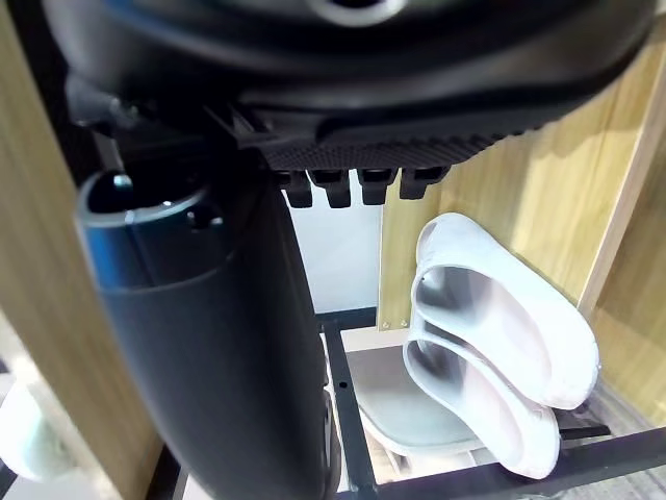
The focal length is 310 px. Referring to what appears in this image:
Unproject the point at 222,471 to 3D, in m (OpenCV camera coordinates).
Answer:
(-0.025, 0.046, 0.065)

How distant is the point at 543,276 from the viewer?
22.9cm

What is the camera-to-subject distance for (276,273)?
0.061 meters

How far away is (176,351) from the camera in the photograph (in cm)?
5.2

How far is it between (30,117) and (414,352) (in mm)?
360

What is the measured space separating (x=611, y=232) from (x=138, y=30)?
228 mm

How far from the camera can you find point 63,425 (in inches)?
7.90

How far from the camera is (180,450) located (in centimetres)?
6.3

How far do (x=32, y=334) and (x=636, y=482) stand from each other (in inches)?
18.19

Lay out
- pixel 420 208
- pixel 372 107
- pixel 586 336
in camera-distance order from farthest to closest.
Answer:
pixel 420 208 > pixel 586 336 > pixel 372 107

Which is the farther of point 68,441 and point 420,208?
point 420,208

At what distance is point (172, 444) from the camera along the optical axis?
0.206ft

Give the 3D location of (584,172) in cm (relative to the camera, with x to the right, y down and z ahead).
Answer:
(14.8, -5.0, 19.0)

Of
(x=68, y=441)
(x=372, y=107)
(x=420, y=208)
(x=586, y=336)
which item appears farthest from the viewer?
(x=420, y=208)

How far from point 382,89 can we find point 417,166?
1.24 inches

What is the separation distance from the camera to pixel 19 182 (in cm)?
17.5

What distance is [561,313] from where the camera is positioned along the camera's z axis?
0.190 m

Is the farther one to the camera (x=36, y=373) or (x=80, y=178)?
(x=80, y=178)

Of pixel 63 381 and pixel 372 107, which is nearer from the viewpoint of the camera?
pixel 372 107

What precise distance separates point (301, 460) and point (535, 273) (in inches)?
8.85

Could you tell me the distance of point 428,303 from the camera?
0.302 metres

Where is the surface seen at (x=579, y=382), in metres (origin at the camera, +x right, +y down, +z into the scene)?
(0.136, 0.074, 0.179)

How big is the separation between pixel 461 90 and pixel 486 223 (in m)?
0.268
